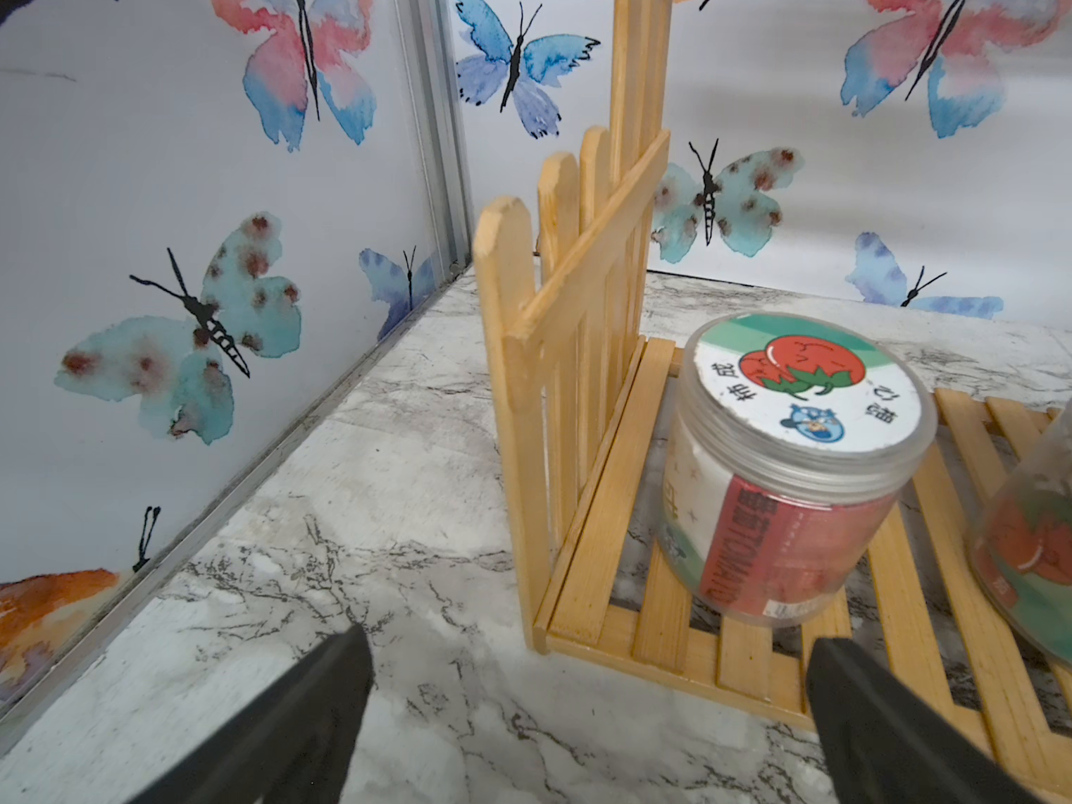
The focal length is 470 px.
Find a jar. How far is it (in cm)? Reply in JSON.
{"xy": [803, 426], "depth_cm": 14.3}
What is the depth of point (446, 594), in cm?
21.5
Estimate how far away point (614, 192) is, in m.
0.173
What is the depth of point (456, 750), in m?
0.171
